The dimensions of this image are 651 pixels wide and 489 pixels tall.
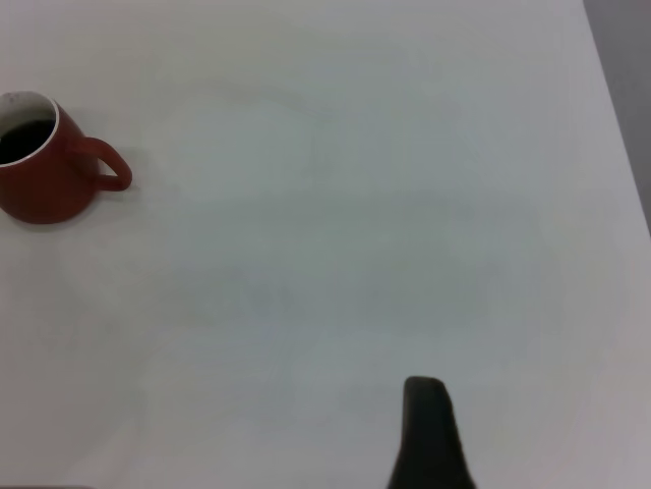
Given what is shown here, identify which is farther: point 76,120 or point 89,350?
point 76,120

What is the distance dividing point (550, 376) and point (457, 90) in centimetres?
30.4

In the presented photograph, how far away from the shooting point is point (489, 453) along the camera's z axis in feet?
1.527

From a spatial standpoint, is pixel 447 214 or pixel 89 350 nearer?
pixel 89 350

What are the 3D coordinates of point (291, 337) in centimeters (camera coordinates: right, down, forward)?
(-2.4, 7.3, 51.1)

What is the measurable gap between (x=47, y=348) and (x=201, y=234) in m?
0.157

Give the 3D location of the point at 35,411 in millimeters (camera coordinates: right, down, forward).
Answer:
(-220, 125, 483)

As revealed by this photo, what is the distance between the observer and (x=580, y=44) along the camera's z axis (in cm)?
66.9

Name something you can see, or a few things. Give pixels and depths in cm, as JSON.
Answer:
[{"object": "red cup", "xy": [41, 168], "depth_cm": 49.6}]

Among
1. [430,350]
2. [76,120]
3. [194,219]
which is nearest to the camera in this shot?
[430,350]

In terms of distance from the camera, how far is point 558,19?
68.7 cm

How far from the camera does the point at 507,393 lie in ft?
1.598

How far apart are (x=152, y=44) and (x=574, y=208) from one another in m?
0.464

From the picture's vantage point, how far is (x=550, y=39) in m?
0.673

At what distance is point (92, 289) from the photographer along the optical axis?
533 millimetres

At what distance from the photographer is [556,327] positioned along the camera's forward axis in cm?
51.3

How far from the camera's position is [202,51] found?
26.28 inches

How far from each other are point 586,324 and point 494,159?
0.580 feet
